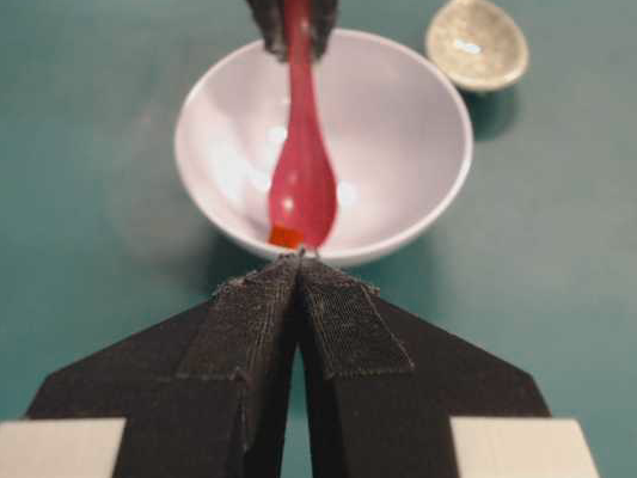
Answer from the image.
Camera-wise, the spot at [405, 189] or the spot at [148, 132], which is closer?
Answer:
spot at [405, 189]
What is the depth value of the spot at [409, 6]? (Unit: cm)
Answer:
54.1
Compute the depth of the spot at [10, 296] in camera coordinates. (Unit: cm)
Answer:
38.1
Compute the depth of the spot at [67, 238] in camera coordinates. (Unit: cm)
Answer:
40.6
How far away does the spot at [558, 332] sit from the point where this was shot? (Unit: cm)
Answer:
37.5
From where this photo was taken, how far away is the spot at [124, 271]? (Unit: cm)
Answer:
39.3
Quick check: how far is the spot at [124, 271] from the spot at [10, 296]? (Unit: cm)
Answer:
5.9
